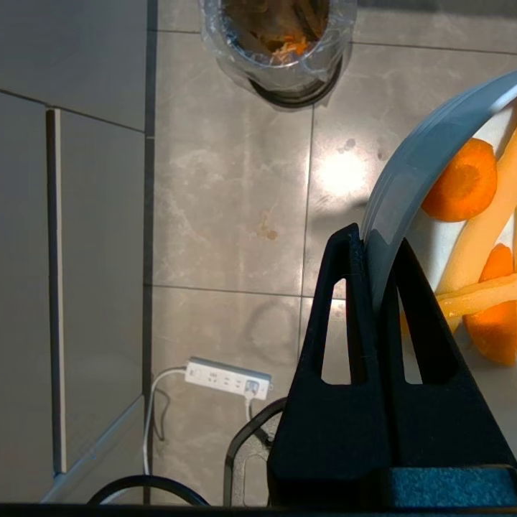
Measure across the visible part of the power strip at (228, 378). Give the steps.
Real size: about 21.3 cm
Endpoints: (186, 368), (269, 388)
Size in pixels = sqrt((269 - 186)^2 + (388 - 368)^2) = 85 px
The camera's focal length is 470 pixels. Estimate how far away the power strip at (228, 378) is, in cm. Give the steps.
Depth = focal length * real size / size in pixels = 470 * 21.3 / 85 = 117.8 cm
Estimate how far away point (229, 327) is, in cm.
117.2
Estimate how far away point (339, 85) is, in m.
1.07
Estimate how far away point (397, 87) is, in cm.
107.0
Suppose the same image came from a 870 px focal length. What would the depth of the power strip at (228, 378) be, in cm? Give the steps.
Depth = focal length * real size / size in pixels = 870 * 21.3 / 85 = 218.0 cm
